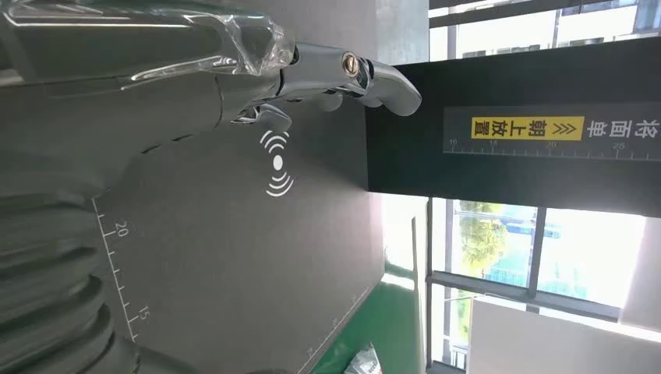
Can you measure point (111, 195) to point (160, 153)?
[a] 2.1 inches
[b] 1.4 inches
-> [b] 1.4 inches
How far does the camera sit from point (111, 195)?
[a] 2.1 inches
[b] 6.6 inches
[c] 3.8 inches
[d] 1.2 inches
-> [b] 6.6 inches
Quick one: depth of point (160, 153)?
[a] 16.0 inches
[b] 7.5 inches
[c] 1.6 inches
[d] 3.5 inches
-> [b] 7.5 inches
